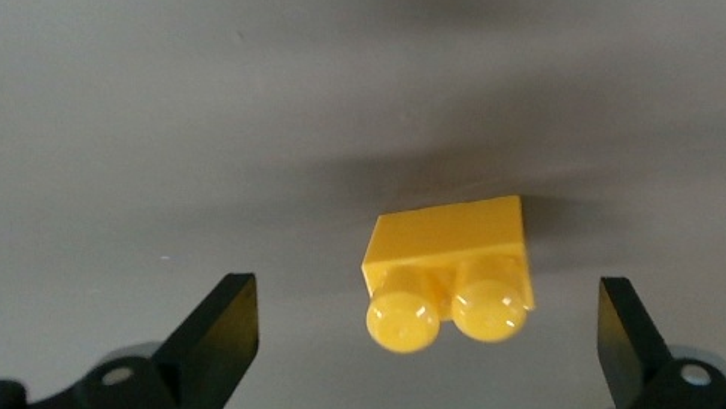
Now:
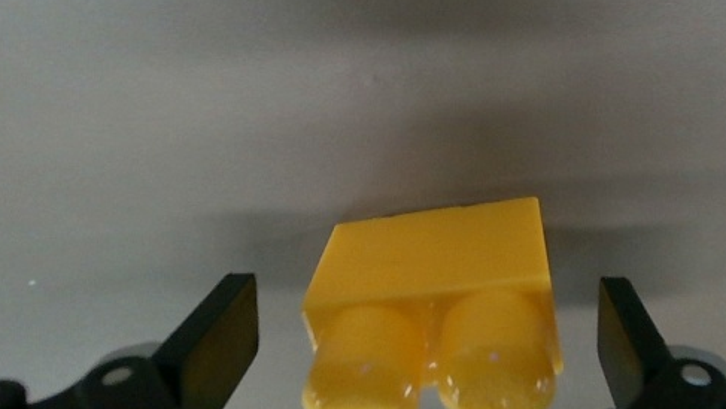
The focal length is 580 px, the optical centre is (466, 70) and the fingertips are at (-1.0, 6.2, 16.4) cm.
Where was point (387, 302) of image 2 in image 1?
[417, 263]
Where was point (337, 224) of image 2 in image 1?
[381, 214]
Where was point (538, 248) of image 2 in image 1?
[518, 227]
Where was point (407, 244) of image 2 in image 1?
[430, 229]
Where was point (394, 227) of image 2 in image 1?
[420, 216]
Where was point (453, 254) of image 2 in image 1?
[461, 234]
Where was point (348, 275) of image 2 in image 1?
[390, 246]
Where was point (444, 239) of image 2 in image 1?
[455, 225]
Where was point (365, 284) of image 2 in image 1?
[402, 253]
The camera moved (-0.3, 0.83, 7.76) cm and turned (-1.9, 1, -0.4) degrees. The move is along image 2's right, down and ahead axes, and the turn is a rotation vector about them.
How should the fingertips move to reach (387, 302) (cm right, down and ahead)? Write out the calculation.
In image 1: (417, 263)
Lens distortion: small
Without the rotation = (417, 263) rotated by (1.9, -1, 0.4) degrees = (406, 242)
Shift in y = 242 - 302 = -60 px
Pixels from centre = 242 - 70 = 172 px
Depth = (focal length × move down - pixels from centre × move ahead) / shift = (580 × 0.83 - 172 × 7.76) / (-60) = (481.4 - 1334.72) / (-60) = -853.32 / (-60) = 14.2 cm
Right of the camera = (x - centre x) × depth / focal length = (387 - 466) × 14.2 / 580 = -1.9 cm
Down from the camera = (y - centre y) × depth / focal length = (302 - 70) × 14.2 / 580 = 5.7 cm
From the fingertips = (right, down, depth) - fingertips = (-1.9, 5.7, 14.2) - (-1.0, 6.2, 16.4) = (-0.9, -0.5, -2.2) cm
Between the fingers? yes
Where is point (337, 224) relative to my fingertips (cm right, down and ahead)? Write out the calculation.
In image 1: (381, 214)
Lens distortion: small
Without the rotation = (381, 214) rotated by (1.9, -1, 0.4) degrees = (370, 193)
Shift in x = 370 - 337 = 33 px
Pixels from centre = 370 - 466 = -96 px
Depth = (focal length × move right - pixels from centre × move ahead) / shift = (580 × (-0.3) - (-96) × 7.76) / 33 = (-174 - (-744.96)) / 33 = 570.96 / 33 = 17.3 cm
Right of the camera = (x - centre x) × depth / focal length = (337 - 466) × 17.3 / 580 = -3.8 cm
Down from the camera = (y - centre y) × depth / focal length = (224 - 70) × 17.3 / 580 = 4.6 cm
From the fingertips = (right, down, depth) - fingertips = (-3.8, 4.6, 17.3) - (-1.0, 6.2, 16.4) = (-2.8, -1.6, 0.9) cm
Between the fingers? maybe
